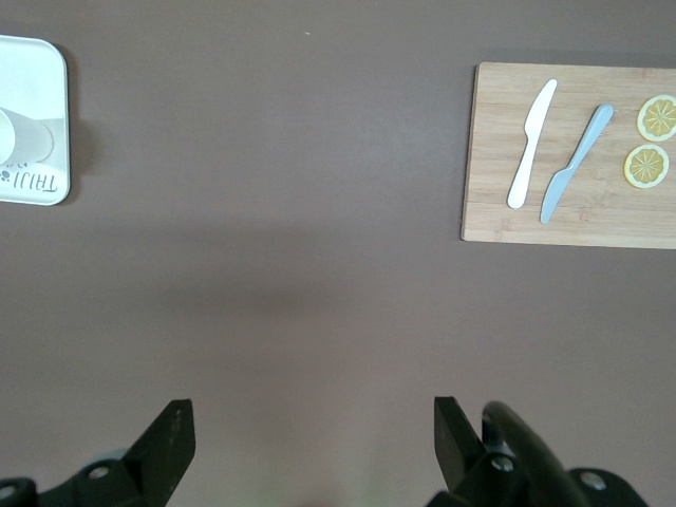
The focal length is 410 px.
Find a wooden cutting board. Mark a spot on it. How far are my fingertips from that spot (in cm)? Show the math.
Where the fingertips would meet: pixel (313, 404), depth ~ 16.4 cm
Wooden cutting board: pixel (602, 211), depth ~ 57.2 cm
Forward = object depth - fingertip depth = 57.2 - 16.4 = 40.8 cm
Right of the fingertips ~ 38.1 cm
Down from the fingertips ~ -12.1 cm
Straight-line distance = sqrt(forward**2 + right**2 + down**2) = sqrt(40.8**2 + 38.1**2 + (-12.1)**2) = 57.1 cm
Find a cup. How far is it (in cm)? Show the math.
Position in the image: (26, 142)
Opposite edges: (26, 116), (26, 162)
Size in the image = 162 - 116 = 46 px
Actual size ~ 6.0 cm
Distance from the camera = focal length * actual size / size in the image = 410 * 6.0 / 46 = 53.5 cm
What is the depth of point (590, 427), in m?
0.644
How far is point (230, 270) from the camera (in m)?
0.603
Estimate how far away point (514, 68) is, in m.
0.541
